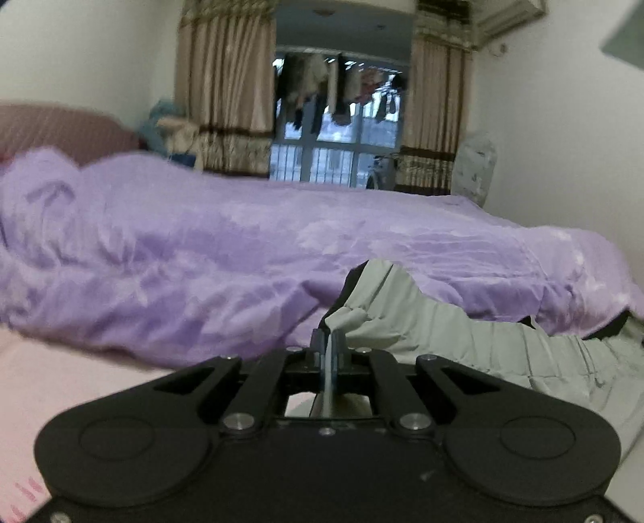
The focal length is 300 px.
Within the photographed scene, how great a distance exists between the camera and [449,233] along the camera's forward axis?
0.583m

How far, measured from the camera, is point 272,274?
1.363ft

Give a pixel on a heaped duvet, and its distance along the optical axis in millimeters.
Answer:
(241,250), 478 millimeters

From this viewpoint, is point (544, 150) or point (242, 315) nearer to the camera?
point (242, 315)

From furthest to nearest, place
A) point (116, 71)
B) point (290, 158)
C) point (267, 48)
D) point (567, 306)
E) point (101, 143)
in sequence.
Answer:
point (290, 158) → point (267, 48) → point (116, 71) → point (101, 143) → point (567, 306)

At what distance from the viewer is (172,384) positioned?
0.072 m

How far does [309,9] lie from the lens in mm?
2035

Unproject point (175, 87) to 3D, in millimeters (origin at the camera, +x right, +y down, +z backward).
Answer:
(-1193, -1360, -1829)

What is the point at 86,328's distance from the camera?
265mm

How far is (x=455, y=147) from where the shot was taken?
229.9 cm

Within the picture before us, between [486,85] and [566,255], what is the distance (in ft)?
7.376

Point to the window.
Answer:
[338,160]

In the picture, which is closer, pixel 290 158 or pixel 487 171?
pixel 487 171

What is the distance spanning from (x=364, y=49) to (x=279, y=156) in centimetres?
149.2

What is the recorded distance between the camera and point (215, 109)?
5.842ft

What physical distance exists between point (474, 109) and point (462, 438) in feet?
9.566

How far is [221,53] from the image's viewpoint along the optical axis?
1676 mm

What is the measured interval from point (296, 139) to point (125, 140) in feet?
6.858

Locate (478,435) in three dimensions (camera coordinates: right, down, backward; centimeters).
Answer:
(3.1, 3.6, -5.0)
